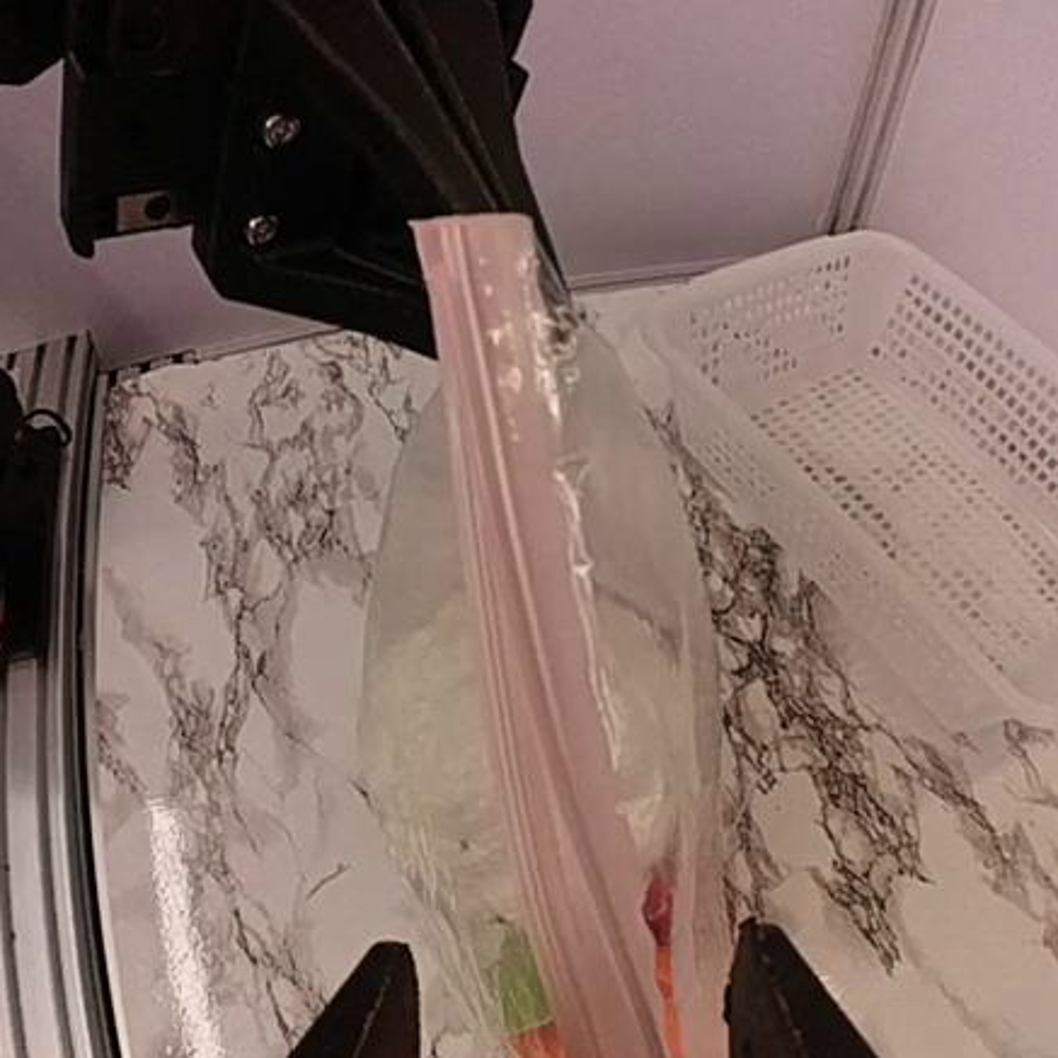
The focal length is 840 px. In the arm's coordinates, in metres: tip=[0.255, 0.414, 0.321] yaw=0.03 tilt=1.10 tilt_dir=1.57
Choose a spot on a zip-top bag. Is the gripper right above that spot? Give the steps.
Zip-top bag: at (601, 589)
Where the gripper would land: (561, 985)
Gap right in the image ≈ 0.004 m
Gap up in the image ≈ 0.047 m
Image right, in the arm's axes = (cos(yaw), sin(yaw)) = (cos(0.03), sin(0.03)) = (1.000, 0.030)
Image up, in the arm's axes = (-sin(yaw), cos(yaw)) = (-0.030, 1.000)
Move = gap right × image right + gap up × image up = 0.004 × (1.000, 0.030) + 0.047 × (-0.030, 1.000) = (0.003, 0.047) m
Target = tip + move = (0.255, 0.414) + (0.003, 0.047) = (0.258, 0.461) m
Length of the move = √(0.003² + 0.047²) = 0.047 m
Lined up (within 0.02 m)? 0.047 ≥ 0.02, so no
